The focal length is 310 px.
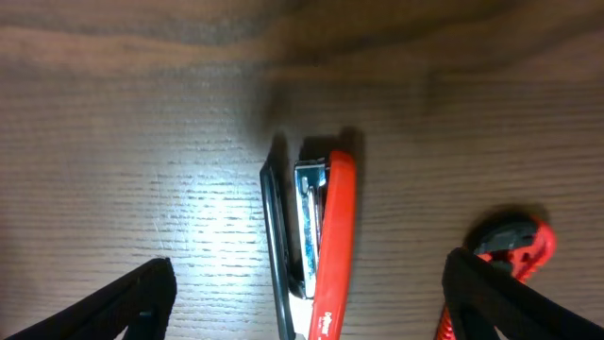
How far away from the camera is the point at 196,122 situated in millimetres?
141

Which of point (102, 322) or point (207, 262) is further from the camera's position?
point (207, 262)

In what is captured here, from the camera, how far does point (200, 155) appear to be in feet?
0.478

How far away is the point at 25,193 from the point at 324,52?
0.544ft

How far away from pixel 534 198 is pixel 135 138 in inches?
7.61

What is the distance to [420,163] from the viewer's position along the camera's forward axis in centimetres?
14.3

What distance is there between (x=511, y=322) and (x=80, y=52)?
17.9 centimetres

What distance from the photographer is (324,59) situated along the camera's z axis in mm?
131

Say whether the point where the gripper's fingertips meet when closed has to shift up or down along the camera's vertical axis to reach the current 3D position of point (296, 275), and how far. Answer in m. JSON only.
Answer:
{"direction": "down", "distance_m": 0.021}

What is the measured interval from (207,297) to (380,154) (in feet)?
0.405

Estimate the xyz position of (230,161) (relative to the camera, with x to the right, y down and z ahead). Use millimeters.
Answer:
(-33, -3, 146)

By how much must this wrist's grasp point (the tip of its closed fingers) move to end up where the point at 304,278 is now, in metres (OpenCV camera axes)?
(0.003, 0.023, 0.066)

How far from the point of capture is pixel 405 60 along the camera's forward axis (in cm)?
12.9

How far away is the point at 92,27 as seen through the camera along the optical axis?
13.0cm

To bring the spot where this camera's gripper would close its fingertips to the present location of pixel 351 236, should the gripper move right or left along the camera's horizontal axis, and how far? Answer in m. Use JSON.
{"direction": "right", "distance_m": 0.023}

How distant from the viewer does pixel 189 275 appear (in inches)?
6.59

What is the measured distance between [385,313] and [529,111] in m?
0.124

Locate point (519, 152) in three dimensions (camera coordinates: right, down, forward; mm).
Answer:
(101, -7, 139)

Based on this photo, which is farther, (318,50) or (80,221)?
(80,221)

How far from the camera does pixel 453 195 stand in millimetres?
147

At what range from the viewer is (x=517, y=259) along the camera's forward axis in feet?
0.474

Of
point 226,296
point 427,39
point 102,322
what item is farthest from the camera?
point 226,296

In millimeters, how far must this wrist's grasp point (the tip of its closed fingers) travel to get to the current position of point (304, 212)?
45

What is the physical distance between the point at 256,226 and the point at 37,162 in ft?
0.371

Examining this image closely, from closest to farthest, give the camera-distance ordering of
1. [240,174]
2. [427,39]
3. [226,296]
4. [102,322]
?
[102,322] < [427,39] < [240,174] < [226,296]

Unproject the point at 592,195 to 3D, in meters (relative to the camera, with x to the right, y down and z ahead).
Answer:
(0.139, 0.013, 0.144)

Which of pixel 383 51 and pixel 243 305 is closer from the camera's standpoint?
pixel 383 51
